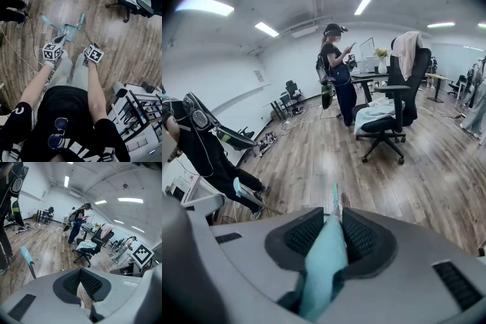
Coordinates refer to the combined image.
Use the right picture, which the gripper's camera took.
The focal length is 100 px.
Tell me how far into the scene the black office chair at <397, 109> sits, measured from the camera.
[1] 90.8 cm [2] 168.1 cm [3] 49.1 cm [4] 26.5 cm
3
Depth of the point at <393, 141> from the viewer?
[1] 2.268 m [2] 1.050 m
2
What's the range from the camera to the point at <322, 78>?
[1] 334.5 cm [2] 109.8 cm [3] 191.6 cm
2
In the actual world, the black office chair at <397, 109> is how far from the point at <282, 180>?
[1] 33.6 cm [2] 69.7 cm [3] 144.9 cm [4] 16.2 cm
3
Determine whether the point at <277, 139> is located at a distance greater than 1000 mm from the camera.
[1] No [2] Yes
2
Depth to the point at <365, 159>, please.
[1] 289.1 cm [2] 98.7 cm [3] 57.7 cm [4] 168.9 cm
2
